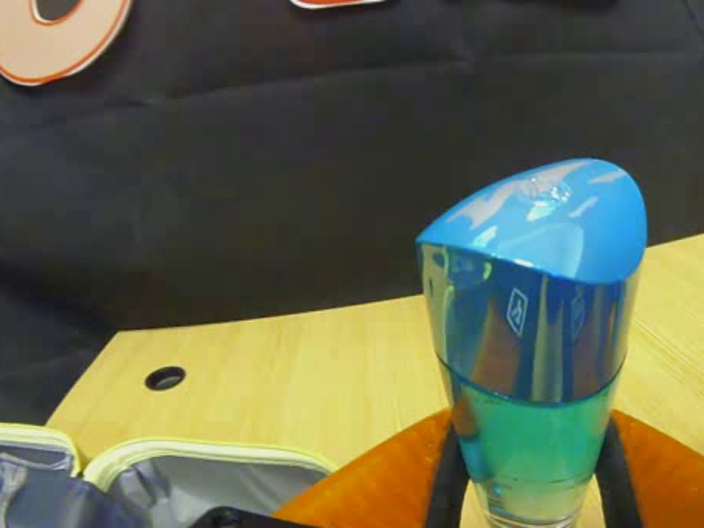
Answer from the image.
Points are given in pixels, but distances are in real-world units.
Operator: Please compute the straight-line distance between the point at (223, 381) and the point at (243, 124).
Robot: 348mm
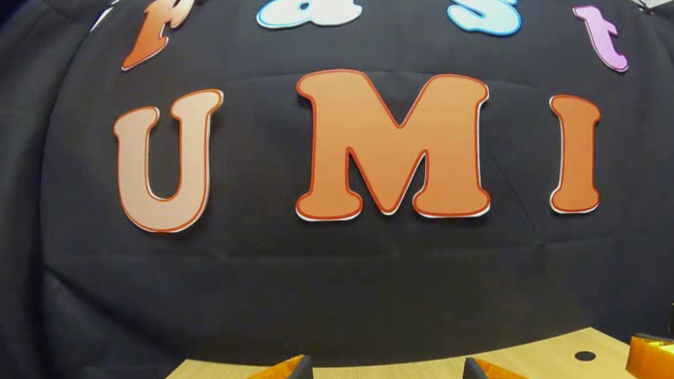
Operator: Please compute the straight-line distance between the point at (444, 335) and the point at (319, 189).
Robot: 480mm
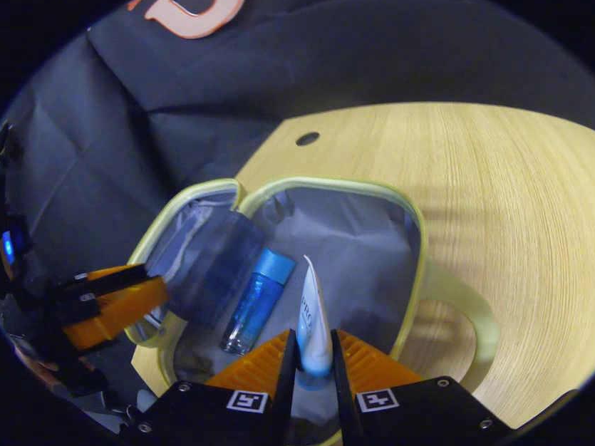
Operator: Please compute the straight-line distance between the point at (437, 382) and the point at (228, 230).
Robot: 249mm
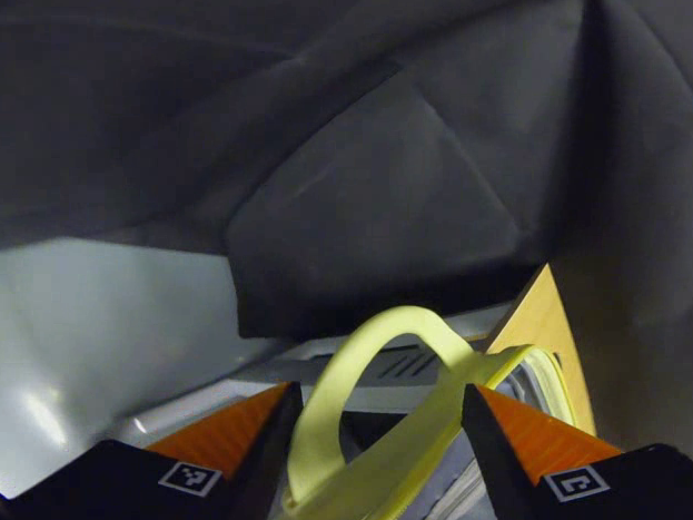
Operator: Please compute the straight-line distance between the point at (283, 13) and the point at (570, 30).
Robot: 416mm
